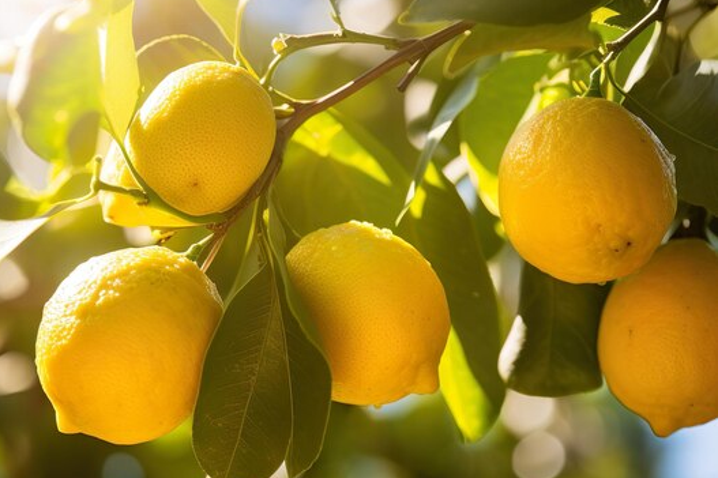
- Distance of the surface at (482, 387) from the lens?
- 659 mm
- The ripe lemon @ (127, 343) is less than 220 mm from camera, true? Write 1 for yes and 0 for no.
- 0
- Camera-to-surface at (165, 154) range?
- 546 mm
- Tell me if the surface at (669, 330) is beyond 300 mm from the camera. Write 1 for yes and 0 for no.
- 1
